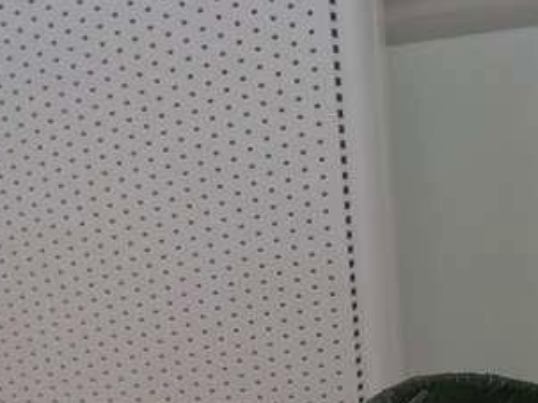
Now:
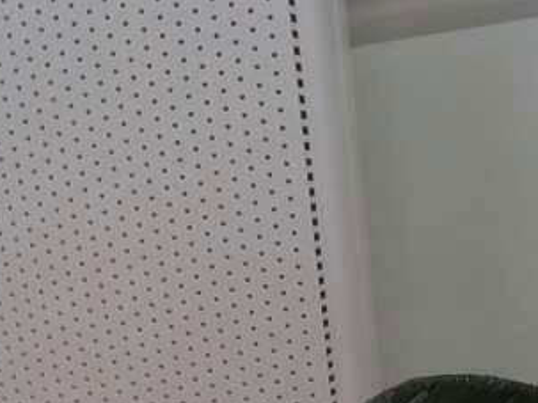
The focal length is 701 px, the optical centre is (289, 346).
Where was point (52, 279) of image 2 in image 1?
[89, 281]
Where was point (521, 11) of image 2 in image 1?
out of view
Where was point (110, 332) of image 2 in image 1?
[145, 334]
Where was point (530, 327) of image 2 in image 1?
out of view
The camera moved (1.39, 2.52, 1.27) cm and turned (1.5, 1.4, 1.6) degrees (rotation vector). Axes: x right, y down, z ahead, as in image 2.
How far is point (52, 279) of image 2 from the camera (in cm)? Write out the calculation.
Same point in image 1: (89, 281)
Lens distortion: small
Without the rotation = (89, 281) rotated by (-1.5, -1.4, -1.6) degrees = (69, 305)
Disparity in y = 305 - 279 = 26 px
Pixels from centre = 305 - 346 = -41 px
Depth = (focal length × move down - pixels from centre × move ahead) / disparity = (701 × 2.52 - (-41) × 1.27) / 26 = (1766.52 - (-52.07)) / 26 = 1818.59 / 26 = 69.9 cm
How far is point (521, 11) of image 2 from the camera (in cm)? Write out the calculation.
Same point in image 1: out of view, so can't triangulate
Estimated depth ≈ 99.7 cm
